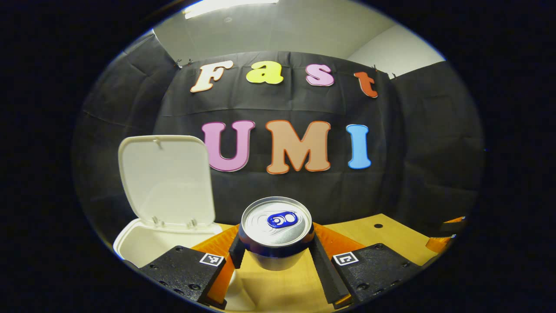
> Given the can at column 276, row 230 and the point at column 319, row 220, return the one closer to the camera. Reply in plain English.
Between the point at column 319, row 220 and the can at column 276, row 230, the nearer to the camera turns out to be the can at column 276, row 230.
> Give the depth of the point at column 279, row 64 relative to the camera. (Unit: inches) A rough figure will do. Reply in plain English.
Looking through the camera, the point at column 279, row 64 is about 28 in away.
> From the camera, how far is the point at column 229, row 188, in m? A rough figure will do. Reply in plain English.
In this image, the depth of the point at column 229, row 188 is roughly 0.70 m.
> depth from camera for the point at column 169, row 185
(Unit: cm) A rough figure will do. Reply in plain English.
The point at column 169, row 185 is at a depth of 19 cm.
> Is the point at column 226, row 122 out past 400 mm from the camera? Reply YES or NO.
YES
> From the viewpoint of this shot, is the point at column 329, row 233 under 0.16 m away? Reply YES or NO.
YES
